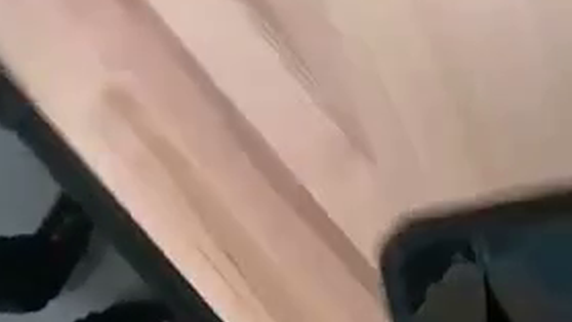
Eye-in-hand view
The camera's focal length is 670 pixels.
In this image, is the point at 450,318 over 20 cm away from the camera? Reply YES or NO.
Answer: NO
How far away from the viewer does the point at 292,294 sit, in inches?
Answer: about 15.5 in
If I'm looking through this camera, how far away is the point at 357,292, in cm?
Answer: about 37.9 cm
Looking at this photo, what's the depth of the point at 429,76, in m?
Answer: about 0.203 m
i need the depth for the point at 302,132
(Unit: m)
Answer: about 0.374 m
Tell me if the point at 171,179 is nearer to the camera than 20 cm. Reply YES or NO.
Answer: NO
